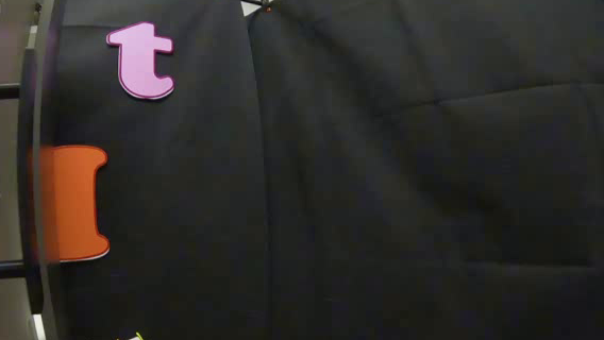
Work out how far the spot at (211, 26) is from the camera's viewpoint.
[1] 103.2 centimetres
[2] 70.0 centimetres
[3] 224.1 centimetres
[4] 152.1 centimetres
1
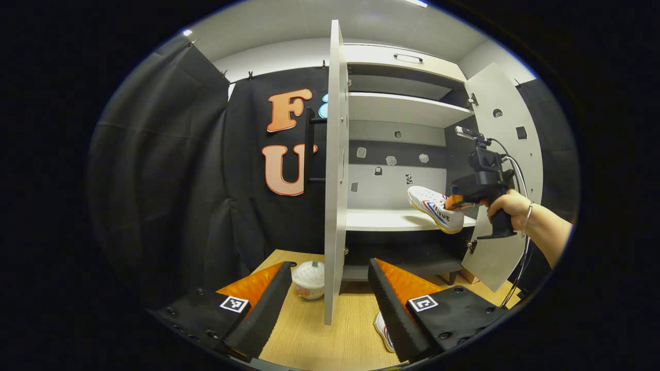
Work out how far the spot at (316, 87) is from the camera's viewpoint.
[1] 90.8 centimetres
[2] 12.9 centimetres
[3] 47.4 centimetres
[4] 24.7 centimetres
1
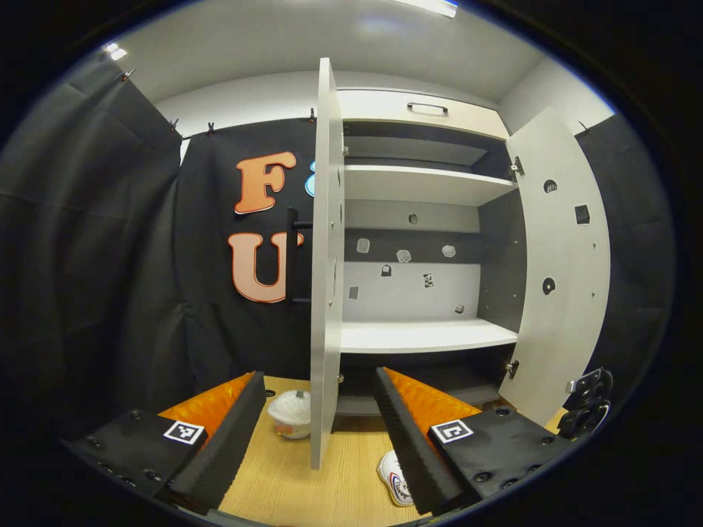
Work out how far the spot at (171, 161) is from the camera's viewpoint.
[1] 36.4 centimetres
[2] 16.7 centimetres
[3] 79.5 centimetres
3
